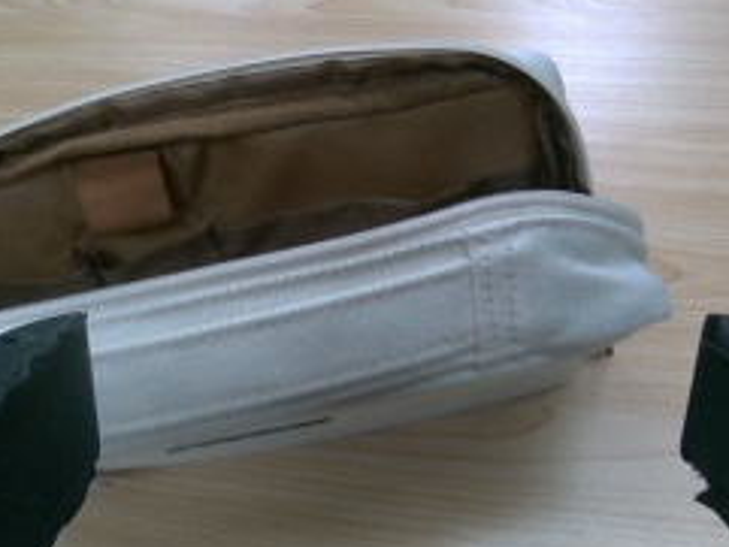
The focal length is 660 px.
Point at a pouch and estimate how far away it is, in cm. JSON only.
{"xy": [300, 346], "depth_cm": 15.5}
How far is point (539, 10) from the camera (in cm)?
33.5
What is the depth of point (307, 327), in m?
0.15
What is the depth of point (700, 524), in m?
0.20
